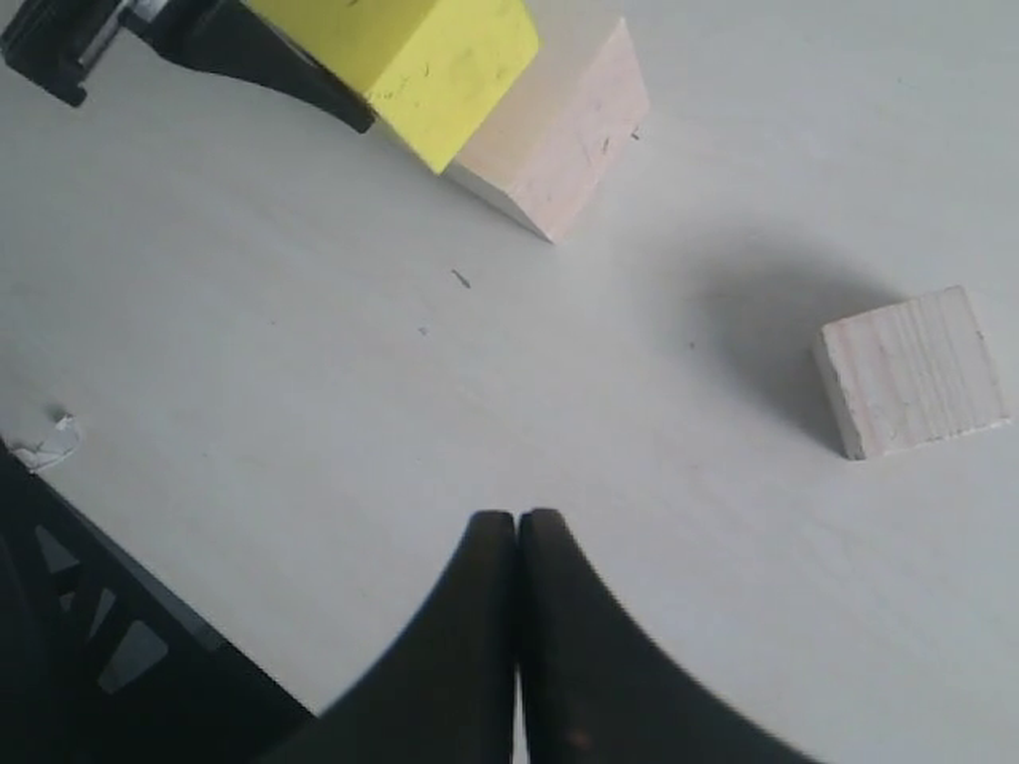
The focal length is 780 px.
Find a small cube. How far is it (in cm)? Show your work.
Location: (908, 370)
Opposite edges: (890, 307), (929, 442)
Span in the image = √((929 - 890)² + (442 - 307)²) = 141 px
Actual span ≈ 4.9 cm
Distance from the camera = focal length × actual span / span in the image = 780 × 4.9 / 141 = 27.1 cm
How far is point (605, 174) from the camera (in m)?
0.374
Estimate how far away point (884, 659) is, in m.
0.312
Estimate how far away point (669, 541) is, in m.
0.344
